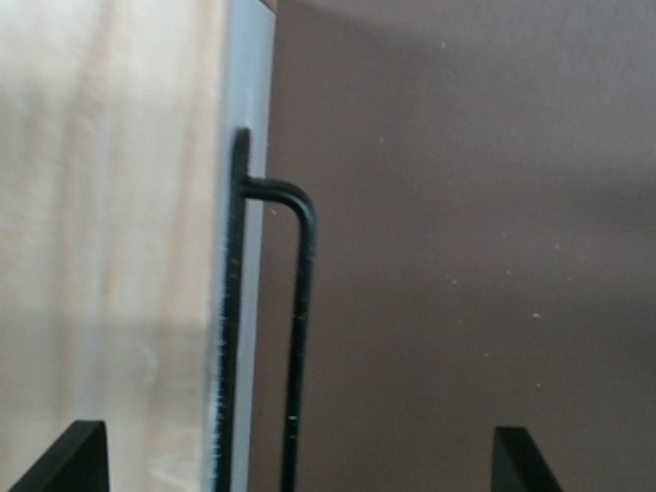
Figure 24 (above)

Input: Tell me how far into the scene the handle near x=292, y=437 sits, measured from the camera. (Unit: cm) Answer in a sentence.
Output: The distance from the camera to the handle near x=292, y=437 comes out to 29.2 cm.
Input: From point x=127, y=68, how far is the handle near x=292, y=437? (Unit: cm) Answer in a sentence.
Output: distance from point x=127, y=68 to the handle near x=292, y=437 is roughly 17.4 cm
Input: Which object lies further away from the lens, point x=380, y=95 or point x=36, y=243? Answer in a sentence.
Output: Of point x=380, y=95 and point x=36, y=243, the one with the larger depth is point x=380, y=95.
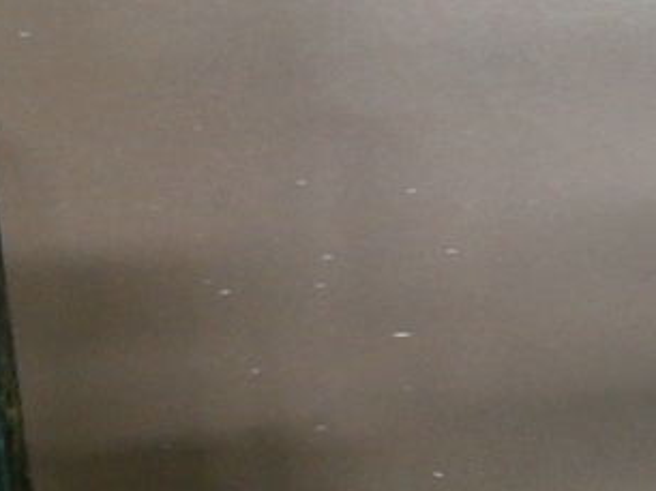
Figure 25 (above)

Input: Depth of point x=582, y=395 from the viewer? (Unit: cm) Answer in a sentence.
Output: The depth of point x=582, y=395 is 29.1 cm.
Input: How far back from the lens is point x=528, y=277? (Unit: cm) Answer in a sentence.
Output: The estimated depth of point x=528, y=277 from the camera is 28.5 cm.
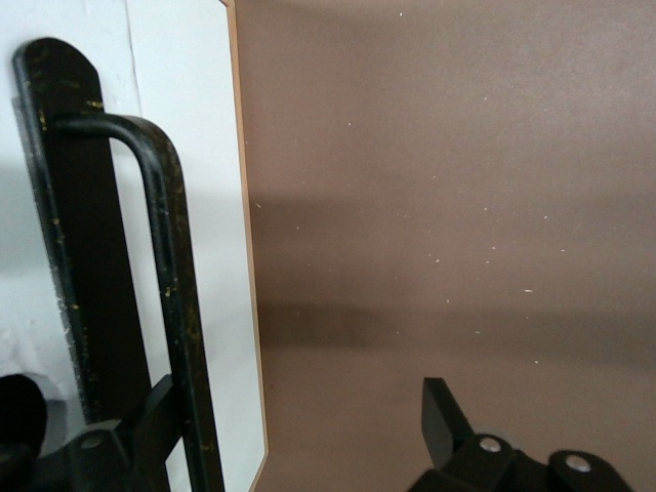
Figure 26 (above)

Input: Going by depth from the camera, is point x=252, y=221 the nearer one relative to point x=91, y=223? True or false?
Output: false
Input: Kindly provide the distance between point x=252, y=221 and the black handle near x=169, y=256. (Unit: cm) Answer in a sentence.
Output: The real-world distance between point x=252, y=221 and the black handle near x=169, y=256 is approximately 16.7 cm.
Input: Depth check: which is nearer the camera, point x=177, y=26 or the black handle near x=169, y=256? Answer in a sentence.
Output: Comparing point x=177, y=26 and the black handle near x=169, y=256, the smaller distance from the camera belongs to the black handle near x=169, y=256.
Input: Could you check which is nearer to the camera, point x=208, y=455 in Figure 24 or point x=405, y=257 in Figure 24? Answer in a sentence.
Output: Between point x=208, y=455 in Figure 24 and point x=405, y=257 in Figure 24, the one more in the foreground is point x=208, y=455 in Figure 24.
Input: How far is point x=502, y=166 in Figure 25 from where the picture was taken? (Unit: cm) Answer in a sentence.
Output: Point x=502, y=166 in Figure 25 appears at a camera distance of 27.9 cm.
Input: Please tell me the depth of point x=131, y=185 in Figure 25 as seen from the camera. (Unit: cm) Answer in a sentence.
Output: Point x=131, y=185 in Figure 25 sits 27.6 cm from the camera.
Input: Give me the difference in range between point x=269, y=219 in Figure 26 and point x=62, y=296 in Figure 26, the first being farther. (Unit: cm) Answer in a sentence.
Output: The additional distance from the camera to point x=269, y=219 in Figure 26, beyond point x=62, y=296 in Figure 26, is 15.6 cm.
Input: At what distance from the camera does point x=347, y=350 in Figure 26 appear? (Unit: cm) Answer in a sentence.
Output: The camera is separated from point x=347, y=350 in Figure 26 by 29.5 cm.
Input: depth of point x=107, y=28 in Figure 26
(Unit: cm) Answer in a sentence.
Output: Relative to the camera, point x=107, y=28 in Figure 26 sits at a depth of 14.4 cm.
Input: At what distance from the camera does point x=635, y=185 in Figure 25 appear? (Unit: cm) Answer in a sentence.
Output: The distance from the camera to point x=635, y=185 in Figure 25 comes out to 28.1 cm.
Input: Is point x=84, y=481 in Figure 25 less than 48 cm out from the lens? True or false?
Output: true
